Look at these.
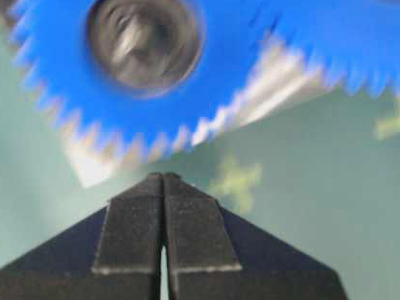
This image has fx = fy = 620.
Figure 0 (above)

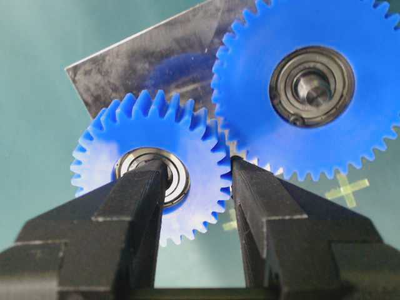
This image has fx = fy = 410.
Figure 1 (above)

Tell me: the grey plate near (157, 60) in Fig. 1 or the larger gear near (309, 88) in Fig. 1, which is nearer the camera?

the larger gear

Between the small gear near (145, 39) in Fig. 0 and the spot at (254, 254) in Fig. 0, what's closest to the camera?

the spot at (254, 254) in Fig. 0

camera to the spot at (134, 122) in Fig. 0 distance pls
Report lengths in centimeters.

16.4 cm

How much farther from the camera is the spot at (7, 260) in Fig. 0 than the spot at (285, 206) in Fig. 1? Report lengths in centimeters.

15.6 cm

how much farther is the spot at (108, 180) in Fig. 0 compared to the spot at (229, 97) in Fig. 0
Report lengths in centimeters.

7.9 cm

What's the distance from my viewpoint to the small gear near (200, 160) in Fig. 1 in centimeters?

15.0 cm

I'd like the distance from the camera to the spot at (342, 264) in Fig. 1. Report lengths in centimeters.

7.7 cm

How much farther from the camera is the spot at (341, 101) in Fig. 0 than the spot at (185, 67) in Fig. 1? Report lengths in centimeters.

3.2 cm

